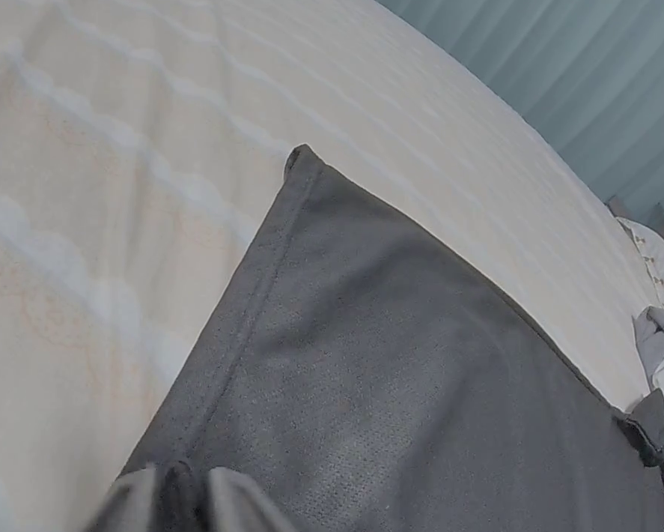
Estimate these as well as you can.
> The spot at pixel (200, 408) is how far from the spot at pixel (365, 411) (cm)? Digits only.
7.0
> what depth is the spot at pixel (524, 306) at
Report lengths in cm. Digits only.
33.0
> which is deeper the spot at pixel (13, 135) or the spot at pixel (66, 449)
spot at pixel (13, 135)
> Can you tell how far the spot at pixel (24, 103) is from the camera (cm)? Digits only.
13.9
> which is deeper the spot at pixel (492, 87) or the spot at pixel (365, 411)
spot at pixel (492, 87)
